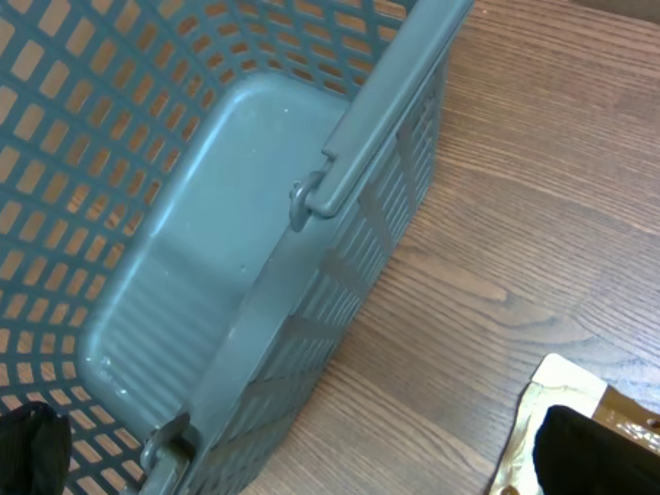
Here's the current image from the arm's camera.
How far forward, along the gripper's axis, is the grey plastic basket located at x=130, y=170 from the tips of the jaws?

Approx. 355 millimetres.

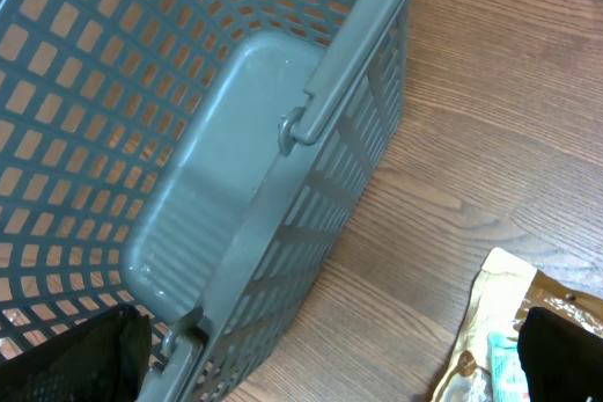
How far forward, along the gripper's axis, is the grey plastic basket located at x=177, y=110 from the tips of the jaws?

Approx. 364 millimetres.

